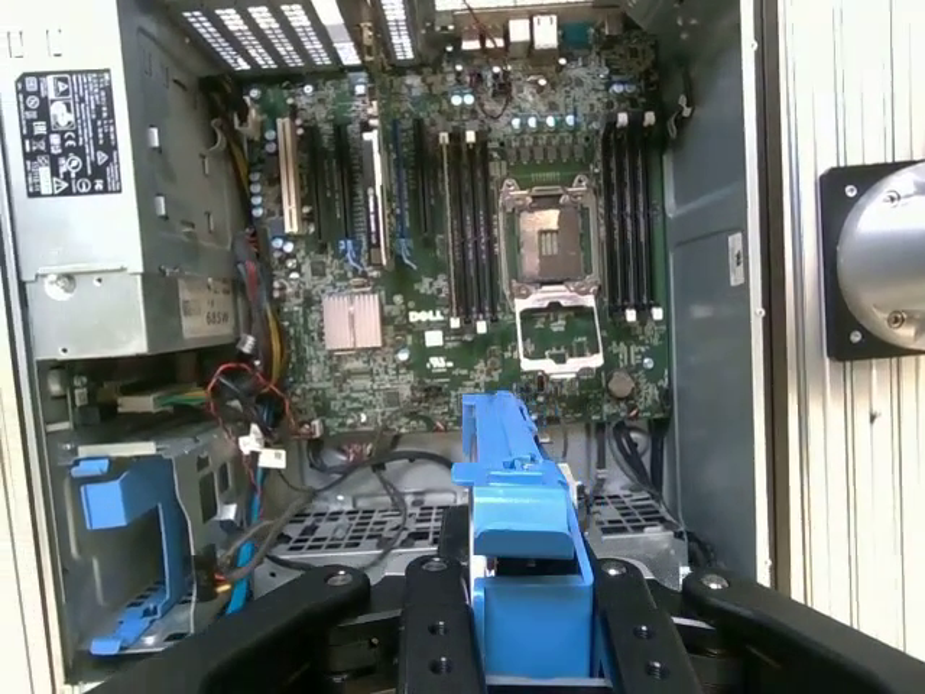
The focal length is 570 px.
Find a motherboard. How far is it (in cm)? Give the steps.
Location: (457, 213)
Edge pixels: (266, 246), (663, 223)
Size in the image = √((663 − 266)² + (246 − 223)²) = 398 px
Real size ≈ 31.4 cm
Distance = focal length × real size / size in the image = 570 × 31.4 / 398 = 45.0 cm
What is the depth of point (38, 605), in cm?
32.1
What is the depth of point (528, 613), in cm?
10.5
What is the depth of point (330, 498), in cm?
48.0
